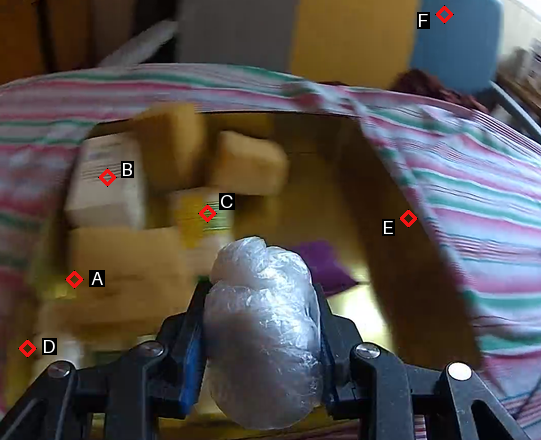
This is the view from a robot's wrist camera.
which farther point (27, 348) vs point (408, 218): Point (408, 218)
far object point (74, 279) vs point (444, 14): Point (444, 14)
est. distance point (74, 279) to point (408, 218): 9 in
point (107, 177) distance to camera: 8 in
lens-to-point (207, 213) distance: 9 in
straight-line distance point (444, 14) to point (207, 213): 40 in
